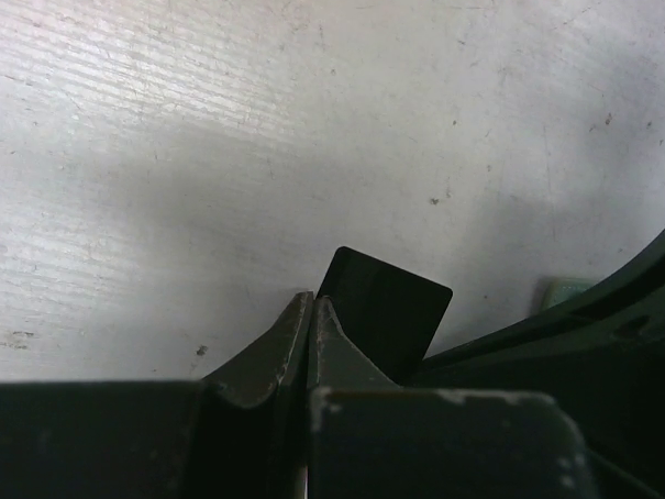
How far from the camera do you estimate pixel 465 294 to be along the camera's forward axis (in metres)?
0.174

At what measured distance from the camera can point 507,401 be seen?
0.033 metres

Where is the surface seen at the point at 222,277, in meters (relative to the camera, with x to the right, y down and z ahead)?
(-0.036, 0.009, 0.140)

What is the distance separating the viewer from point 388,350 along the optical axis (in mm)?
167

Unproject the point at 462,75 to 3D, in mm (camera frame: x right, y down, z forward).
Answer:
(45, -61, 152)

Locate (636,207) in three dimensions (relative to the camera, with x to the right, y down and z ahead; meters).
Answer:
(0.137, -0.019, 0.194)

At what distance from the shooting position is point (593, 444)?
12.1 cm

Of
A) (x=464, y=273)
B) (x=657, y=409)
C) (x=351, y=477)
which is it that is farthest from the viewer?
(x=464, y=273)

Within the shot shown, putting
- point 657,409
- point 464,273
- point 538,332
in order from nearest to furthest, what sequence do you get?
point 657,409 → point 538,332 → point 464,273

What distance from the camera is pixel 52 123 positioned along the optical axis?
116 millimetres

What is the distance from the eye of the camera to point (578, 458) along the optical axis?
0.031 metres

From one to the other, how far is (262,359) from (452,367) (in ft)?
0.275

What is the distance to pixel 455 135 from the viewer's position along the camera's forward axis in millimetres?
157

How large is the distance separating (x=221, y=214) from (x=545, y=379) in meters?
0.110

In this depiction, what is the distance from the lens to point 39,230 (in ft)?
0.394

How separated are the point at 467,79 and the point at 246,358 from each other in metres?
0.123

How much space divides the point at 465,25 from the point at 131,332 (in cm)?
15.0

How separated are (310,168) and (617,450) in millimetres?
122

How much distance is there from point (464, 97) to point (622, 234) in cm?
10.5

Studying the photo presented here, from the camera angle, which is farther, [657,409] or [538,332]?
[538,332]

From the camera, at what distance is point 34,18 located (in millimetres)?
110

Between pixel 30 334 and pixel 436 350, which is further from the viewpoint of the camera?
pixel 436 350
